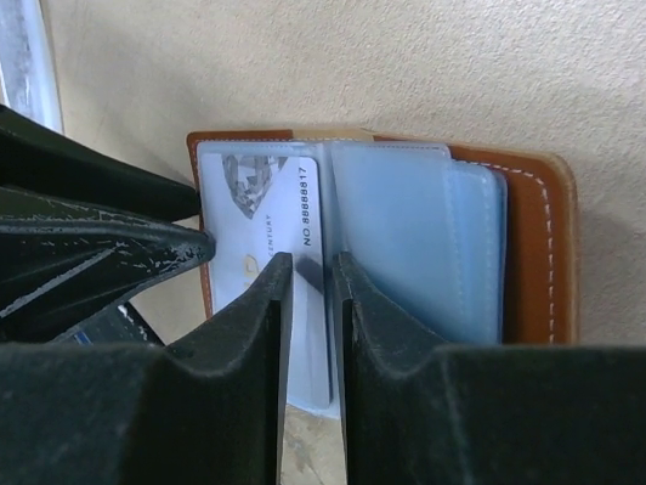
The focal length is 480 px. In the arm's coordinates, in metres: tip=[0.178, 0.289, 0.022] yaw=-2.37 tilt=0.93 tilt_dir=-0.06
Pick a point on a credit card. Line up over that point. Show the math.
Credit card: at (260, 198)
Spot straight below the gripper: (312, 261)
Gap right in the picture: about -0.023 m
Gap up in the picture: about 0.017 m
Picture right, in the arm's axes = (cos(yaw), sin(yaw)) = (cos(-2.37), sin(-2.37)) = (-0.717, -0.697)
Picture up, in the arm's axes = (-sin(yaw), cos(yaw)) = (0.697, -0.717)
Move = gap right * picture right + gap up * picture up = -0.023 * (-0.717, -0.697) + 0.017 * (0.697, -0.717) = (0.028, 0.004) m
Target = tip + move = (0.178, 0.289) + (0.028, 0.004) = (0.206, 0.293) m
Distance to move = sqrt(0.028^2 + 0.004^2) = 0.028 m
Lined up before moving (within 0.02 m)? 0.028 >= 0.02, so no
